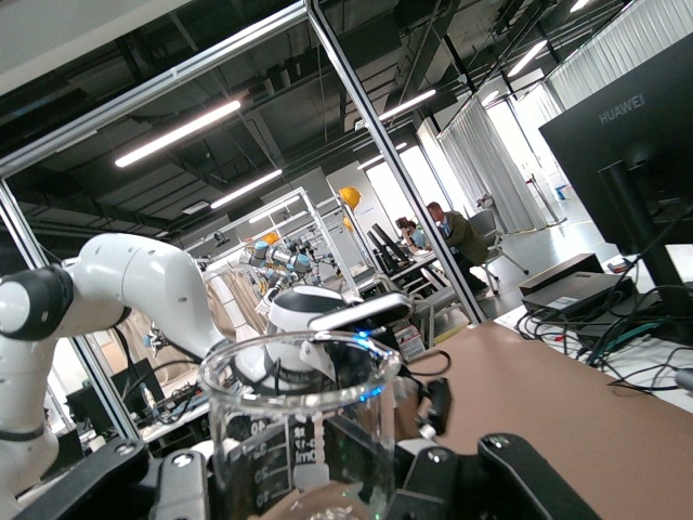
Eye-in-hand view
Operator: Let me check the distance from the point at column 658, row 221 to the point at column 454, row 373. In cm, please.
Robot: approx. 55.8 centimetres
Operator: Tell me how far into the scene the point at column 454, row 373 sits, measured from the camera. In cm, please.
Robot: approx. 106.4 centimetres
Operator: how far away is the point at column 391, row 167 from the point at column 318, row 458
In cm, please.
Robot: approx. 126.9 centimetres
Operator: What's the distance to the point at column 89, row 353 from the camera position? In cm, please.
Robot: approx. 132.4 centimetres
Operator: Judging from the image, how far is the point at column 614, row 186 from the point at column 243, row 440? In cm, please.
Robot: approx. 79.8 centimetres
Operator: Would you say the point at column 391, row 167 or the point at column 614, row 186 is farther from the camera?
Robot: the point at column 391, row 167
